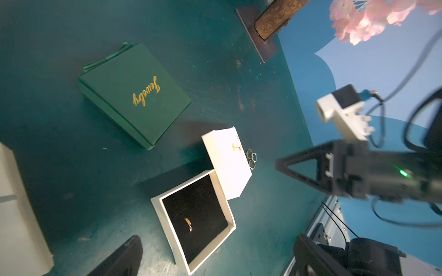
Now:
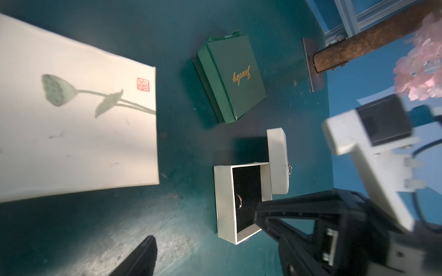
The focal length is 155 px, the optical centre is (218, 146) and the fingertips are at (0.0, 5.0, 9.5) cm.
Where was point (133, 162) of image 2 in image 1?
out of view
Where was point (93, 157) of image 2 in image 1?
out of view
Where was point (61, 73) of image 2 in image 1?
out of view
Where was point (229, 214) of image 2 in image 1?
[176, 246]
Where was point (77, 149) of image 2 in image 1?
out of view
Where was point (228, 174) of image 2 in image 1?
[162, 206]
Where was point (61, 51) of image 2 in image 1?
out of view
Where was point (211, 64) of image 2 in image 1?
[97, 97]
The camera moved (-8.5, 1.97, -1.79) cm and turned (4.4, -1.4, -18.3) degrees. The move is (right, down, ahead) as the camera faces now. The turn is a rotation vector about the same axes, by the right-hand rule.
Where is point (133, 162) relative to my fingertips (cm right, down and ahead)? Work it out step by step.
Match in image 1: out of view, so can't triangulate
Depth by eye ≈ 10.8 cm
Right of the camera = (x - centre x) · depth / focal length = (133 - 218) · 10.8 / 155 = -5.9 cm
Down from the camera = (y - centre y) · depth / focal length = (162 - 146) · 10.8 / 155 = 1.1 cm
From the fingertips = (right, down, depth) - fingertips = (-5.9, 1.1, 10.8) - (0.0, 5.0, 9.5) = (-5.9, -3.9, 1.3) cm
Is that point where the fingertips would close? no
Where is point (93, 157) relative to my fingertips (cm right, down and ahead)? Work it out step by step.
Match in image 1: out of view, so can't triangulate
Depth by eye ≈ 9.4 cm
Right of the camera = (x - centre x) · depth / focal length = (93 - 218) · 9.4 / 155 = -7.6 cm
Down from the camera = (y - centre y) · depth / focal length = (157 - 146) · 9.4 / 155 = 0.7 cm
From the fingertips = (right, down, depth) - fingertips = (-7.6, 0.7, 9.4) - (0.0, 5.0, 9.5) = (-7.6, -4.3, -0.1) cm
Is that point where the fingertips would close? no
